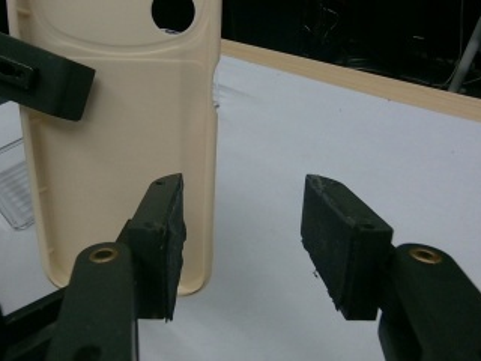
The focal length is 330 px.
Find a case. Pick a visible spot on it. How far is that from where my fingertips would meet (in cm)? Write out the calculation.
Where the fingertips would meet: pixel (241, 199), depth ≈ 11.2 cm
Case: pixel (142, 139), depth ≈ 13.9 cm
Ahead = object depth - fingertip depth = 13.9 - 11.2 = 2.7 cm
Right of the fingertips ≈ -4.0 cm
Down from the fingertips ≈ -2.4 cm
Total distance = √(ahead² + right² + down²) = √(2.7² + (-4.0)² + (-2.4)²) = 5.4 cm
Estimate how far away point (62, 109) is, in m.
0.127
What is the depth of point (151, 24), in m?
0.130
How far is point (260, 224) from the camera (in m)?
0.251
